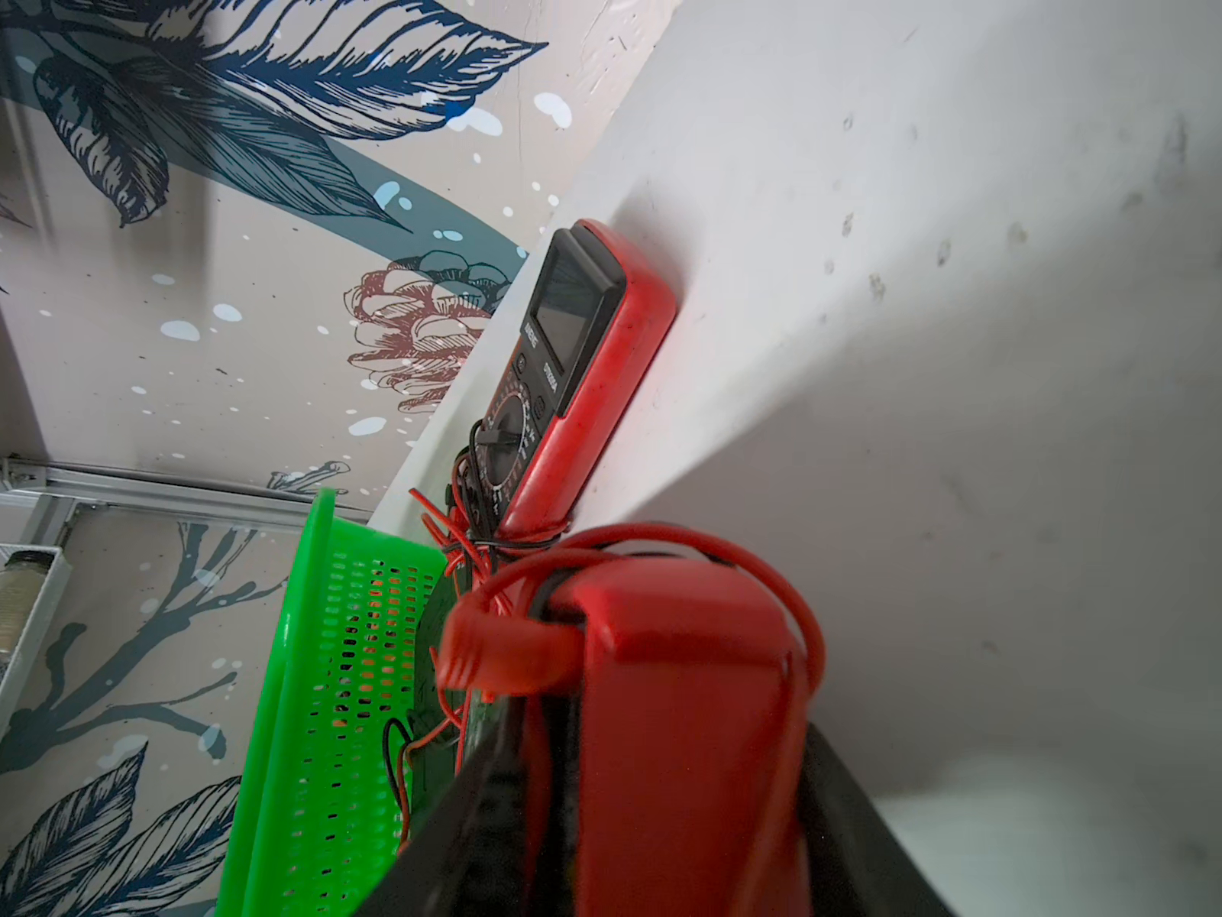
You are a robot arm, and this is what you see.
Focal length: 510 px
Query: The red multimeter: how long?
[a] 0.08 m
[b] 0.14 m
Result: b
